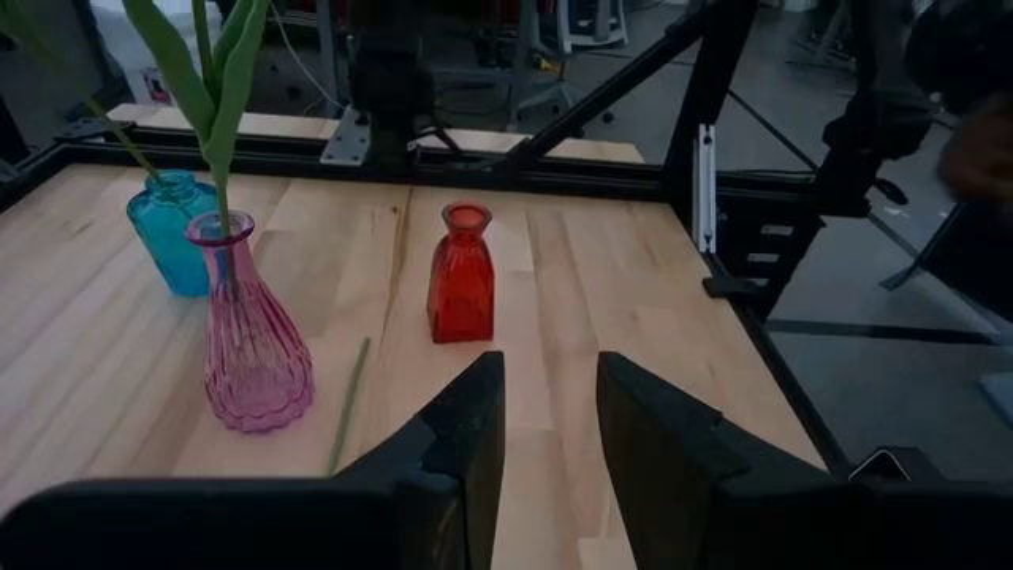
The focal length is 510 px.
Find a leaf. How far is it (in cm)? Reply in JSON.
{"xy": [163, 40], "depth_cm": 18.4}
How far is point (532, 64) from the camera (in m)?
3.310
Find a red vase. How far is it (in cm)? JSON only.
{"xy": [462, 279], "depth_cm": 40.2}
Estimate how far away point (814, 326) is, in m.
1.903
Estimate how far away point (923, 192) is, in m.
2.974
